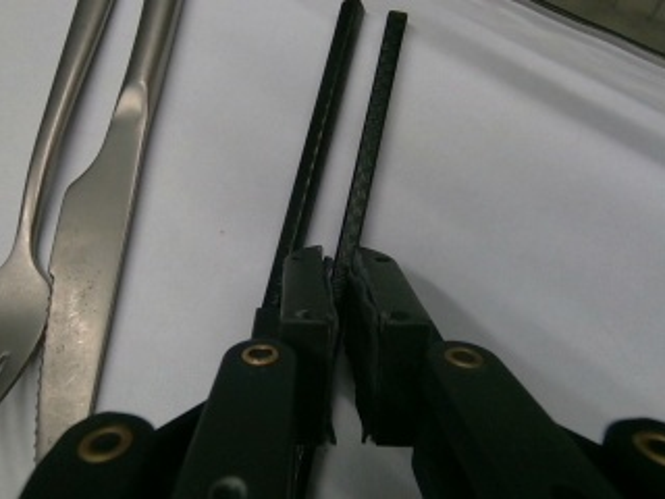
[request] Quick one: the surface at 9,215 nearer the lens than the surface at 325,287? (Y/N)
[reply] N
[request] The surface at 15,391 and the surface at 213,136: which of them is farther from the lens? Reply in plain English.
[reply] The surface at 213,136 is deeper.
[request] For this image, determine the depth of the single knife seen at 96,271. Reply in plain English.
[reply] 115 millimetres.
